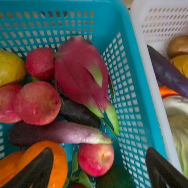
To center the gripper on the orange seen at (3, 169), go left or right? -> left
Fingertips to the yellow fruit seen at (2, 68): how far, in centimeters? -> 18.2 cm
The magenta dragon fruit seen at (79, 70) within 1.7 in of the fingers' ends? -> no
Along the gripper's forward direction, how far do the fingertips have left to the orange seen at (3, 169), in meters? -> 0.018 m
